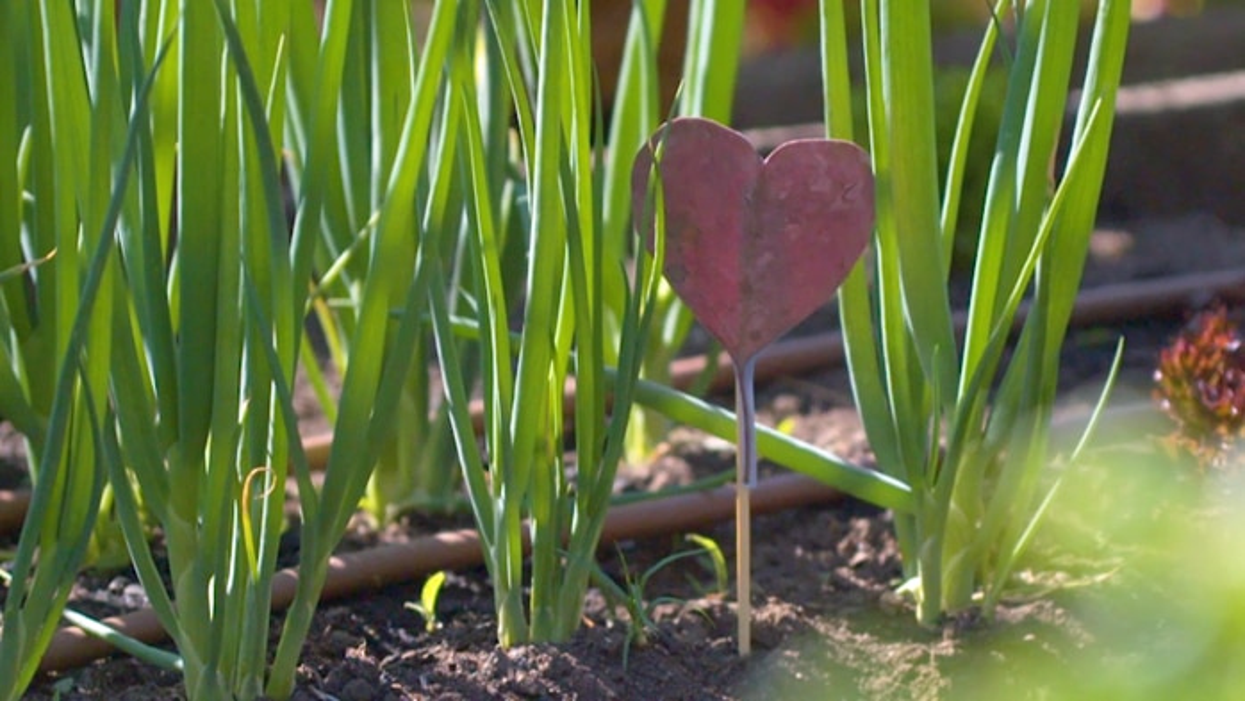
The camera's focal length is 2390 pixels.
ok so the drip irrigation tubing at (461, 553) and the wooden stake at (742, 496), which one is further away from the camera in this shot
the drip irrigation tubing

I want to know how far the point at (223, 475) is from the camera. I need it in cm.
108.9 cm

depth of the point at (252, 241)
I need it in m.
1.092 m

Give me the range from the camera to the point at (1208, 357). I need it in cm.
142.3 cm

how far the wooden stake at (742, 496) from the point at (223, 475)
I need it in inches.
10.1 in

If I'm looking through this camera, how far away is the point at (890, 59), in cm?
117.1 cm

